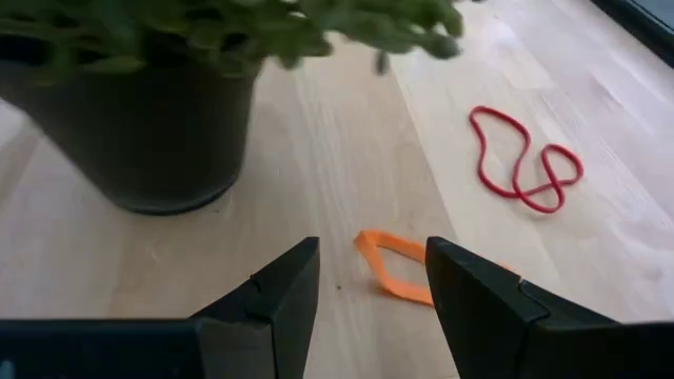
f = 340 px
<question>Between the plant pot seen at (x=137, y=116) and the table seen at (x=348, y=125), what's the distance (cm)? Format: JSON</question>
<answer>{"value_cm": 12.0}</answer>
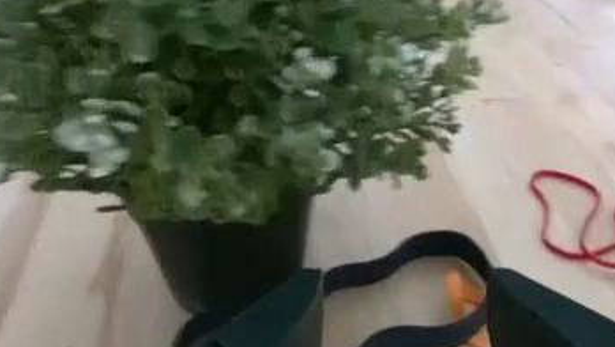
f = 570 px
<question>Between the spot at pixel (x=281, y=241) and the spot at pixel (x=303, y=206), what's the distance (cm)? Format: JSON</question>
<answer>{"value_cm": 1.7}</answer>
